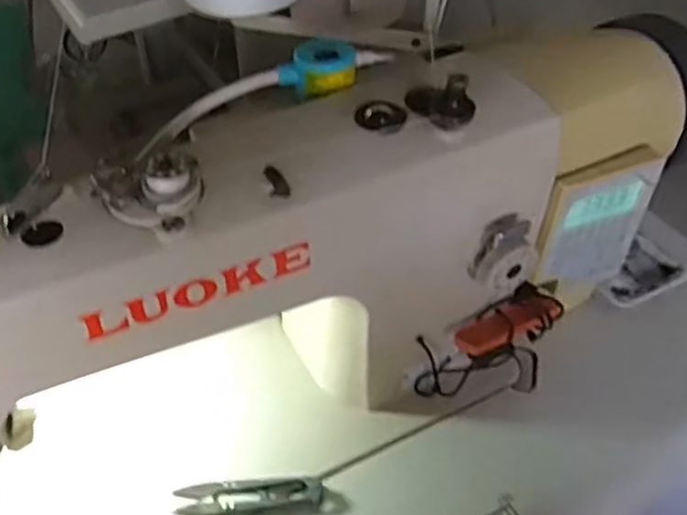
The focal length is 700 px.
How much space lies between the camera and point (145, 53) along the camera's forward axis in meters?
2.173

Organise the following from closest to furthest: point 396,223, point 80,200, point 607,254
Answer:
point 80,200
point 396,223
point 607,254

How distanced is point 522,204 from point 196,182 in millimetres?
209

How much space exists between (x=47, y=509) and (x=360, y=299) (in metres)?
0.266

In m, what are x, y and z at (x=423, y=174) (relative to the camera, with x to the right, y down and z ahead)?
(0.044, -0.046, 0.399)

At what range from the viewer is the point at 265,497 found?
0.474 meters

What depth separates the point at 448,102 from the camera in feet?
1.308

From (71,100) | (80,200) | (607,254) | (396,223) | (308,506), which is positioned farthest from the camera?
(71,100)

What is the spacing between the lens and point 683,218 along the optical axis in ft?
2.976

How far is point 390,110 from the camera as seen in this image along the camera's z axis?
1.370 ft

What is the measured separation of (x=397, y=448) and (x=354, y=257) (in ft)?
0.576

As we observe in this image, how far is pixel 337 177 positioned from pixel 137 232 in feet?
0.363

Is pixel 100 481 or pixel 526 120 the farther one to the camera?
pixel 100 481

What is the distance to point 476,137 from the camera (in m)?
0.408

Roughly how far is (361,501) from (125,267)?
24.6 centimetres

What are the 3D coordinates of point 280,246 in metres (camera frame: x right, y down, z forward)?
(-0.034, -0.006, 0.375)

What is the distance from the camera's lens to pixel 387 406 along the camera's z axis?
53.1 cm

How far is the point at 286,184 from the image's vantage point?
36.9 cm

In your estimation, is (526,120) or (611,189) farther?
(611,189)

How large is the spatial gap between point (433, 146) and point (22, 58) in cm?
227.4

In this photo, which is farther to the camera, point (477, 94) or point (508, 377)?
point (508, 377)

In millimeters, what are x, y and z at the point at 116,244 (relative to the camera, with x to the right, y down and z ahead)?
(-115, -7, 343)

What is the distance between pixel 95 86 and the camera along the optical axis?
2.390 m
